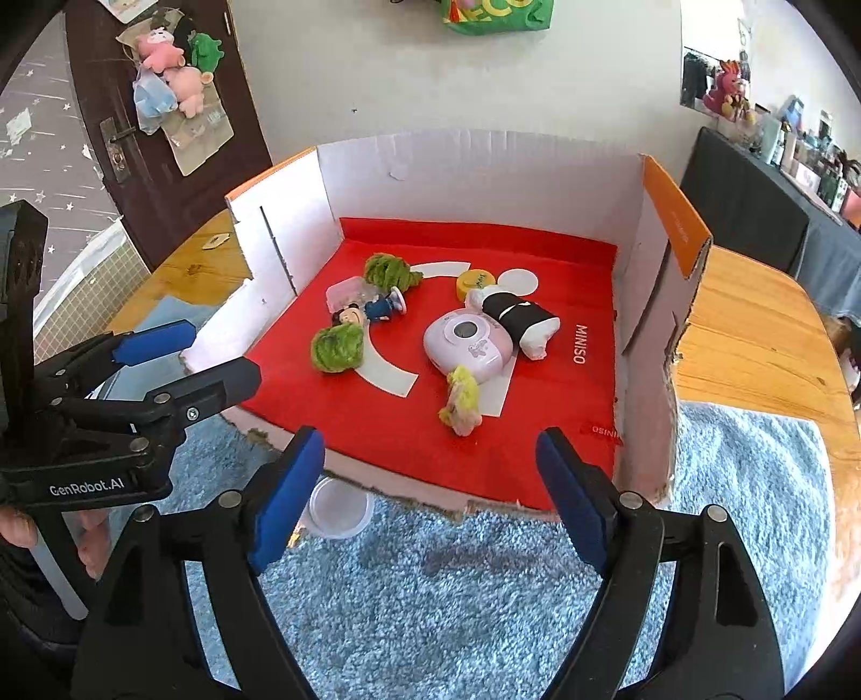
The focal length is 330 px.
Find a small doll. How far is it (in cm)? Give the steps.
Position in the image: (461, 399)
Opposite edges: (456, 434), (470, 371)
Apparent size = √((470 - 456)² + (434 - 371)²) = 65 px
True size ≈ 3.3 cm
Depth = focal length × true size / apparent size = 330 × 3.3 / 65 = 16.8 cm
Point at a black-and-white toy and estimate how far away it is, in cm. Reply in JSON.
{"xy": [520, 318], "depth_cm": 19.3}
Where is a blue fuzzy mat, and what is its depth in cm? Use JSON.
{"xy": [458, 603], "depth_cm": 11.7}
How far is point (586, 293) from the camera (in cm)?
22.9
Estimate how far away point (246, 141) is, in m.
1.153
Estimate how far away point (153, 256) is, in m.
0.884
